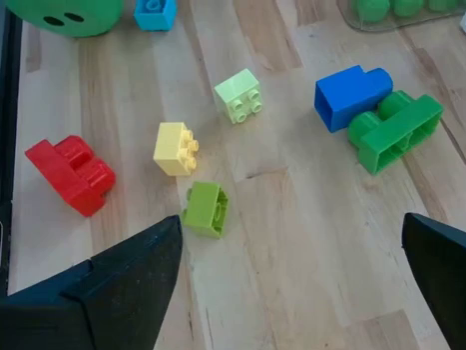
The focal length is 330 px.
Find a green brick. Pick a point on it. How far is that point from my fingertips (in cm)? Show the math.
Where the fingertips would meet: at (302, 233), depth ≈ 10.9 cm
Green brick: at (208, 201), depth ≈ 22.3 cm
Ahead = object depth - fingertip depth = 22.3 - 10.9 = 11.4 cm
Right of the fingertips ≈ -5.3 cm
Down from the fingertips ≈ -0.3 cm
Distance = √(ahead² + right² + down²) = √(11.4² + (-5.3)² + (-0.3)²) = 12.6 cm
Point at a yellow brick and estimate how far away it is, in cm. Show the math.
Location: (177, 145)
Edge pixels: (176, 123), (176, 175)
Span in the image = 175 - 123 = 52 px
Actual span ≈ 4.1 cm
Distance from the camera = focal length · actual span / span in the image = 330 · 4.1 / 52 = 26.0 cm
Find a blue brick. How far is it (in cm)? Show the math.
Location: (352, 90)
Edge pixels: (319, 112), (385, 71)
Span in the image = √((385 - 319)² + (112 - 71)²) = 78 px
Actual span ≈ 6.0 cm
Distance from the camera = focal length · actual span / span in the image = 330 · 6.0 / 78 = 25.4 cm
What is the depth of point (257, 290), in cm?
22.8
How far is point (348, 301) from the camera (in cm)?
22.0
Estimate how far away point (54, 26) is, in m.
0.319
